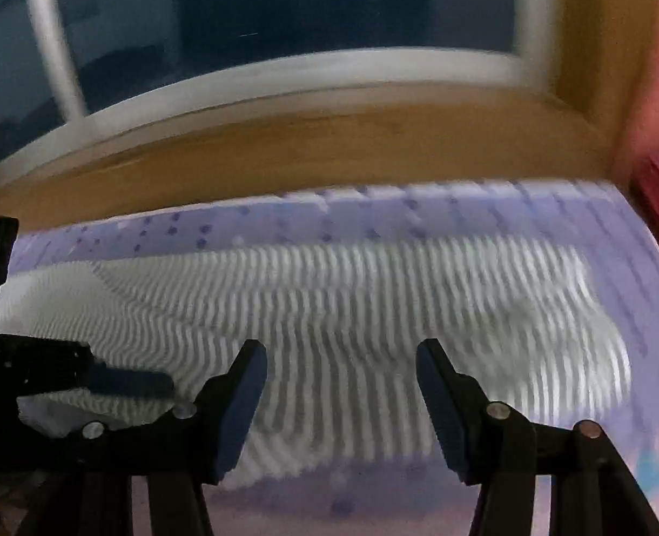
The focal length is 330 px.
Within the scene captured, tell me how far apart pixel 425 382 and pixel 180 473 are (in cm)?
8.2

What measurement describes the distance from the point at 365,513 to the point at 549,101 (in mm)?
438

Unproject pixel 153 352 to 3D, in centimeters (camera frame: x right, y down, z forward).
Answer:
(-13.6, 6.6, 22.5)

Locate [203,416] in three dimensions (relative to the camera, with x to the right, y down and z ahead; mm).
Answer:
(-32, 38, 75)

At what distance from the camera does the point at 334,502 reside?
14.8 cm

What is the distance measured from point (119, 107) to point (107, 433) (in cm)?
49.2

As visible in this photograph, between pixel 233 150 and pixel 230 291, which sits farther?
pixel 233 150

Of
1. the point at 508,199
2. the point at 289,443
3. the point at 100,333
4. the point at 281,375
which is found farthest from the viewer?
the point at 508,199

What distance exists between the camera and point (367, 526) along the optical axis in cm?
13.6

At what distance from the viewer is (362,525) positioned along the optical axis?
0.14 m

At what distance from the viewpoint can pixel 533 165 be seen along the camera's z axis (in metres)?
0.32

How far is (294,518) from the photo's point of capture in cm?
14.4

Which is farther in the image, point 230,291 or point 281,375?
point 230,291

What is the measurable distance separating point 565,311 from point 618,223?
0.562 feet

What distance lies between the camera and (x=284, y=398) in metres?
0.19

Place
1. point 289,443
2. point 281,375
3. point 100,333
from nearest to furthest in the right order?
point 289,443 < point 281,375 < point 100,333

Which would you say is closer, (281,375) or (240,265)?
(281,375)

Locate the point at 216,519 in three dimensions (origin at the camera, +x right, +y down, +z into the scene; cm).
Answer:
(-6.6, 14.5, 14.3)

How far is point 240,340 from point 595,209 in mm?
374

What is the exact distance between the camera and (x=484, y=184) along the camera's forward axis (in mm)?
317

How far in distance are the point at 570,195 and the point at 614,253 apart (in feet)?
0.30

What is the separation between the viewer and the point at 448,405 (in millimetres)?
84

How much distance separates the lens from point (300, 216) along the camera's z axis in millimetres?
314
